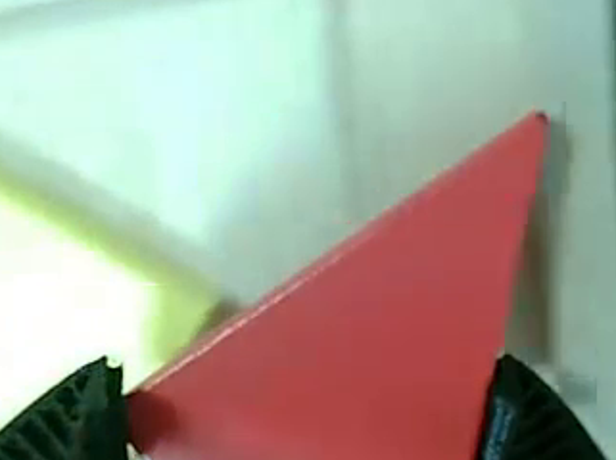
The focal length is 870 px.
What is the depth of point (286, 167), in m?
0.135
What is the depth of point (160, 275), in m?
0.141
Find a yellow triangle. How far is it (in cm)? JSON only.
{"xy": [10, 290], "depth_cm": 14.5}
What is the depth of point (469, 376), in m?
0.113
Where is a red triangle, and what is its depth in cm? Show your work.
Pixel: (311, 434)
Endpoints: (169, 369), (476, 436)
Span in the image = sqrt((476 - 169)^2 + (436 - 369)^2) = 314 px
Physical span: about 4.2 cm
Distance = focal length * physical span / span in the image = 870 * 4.2 / 314 = 11.6 cm
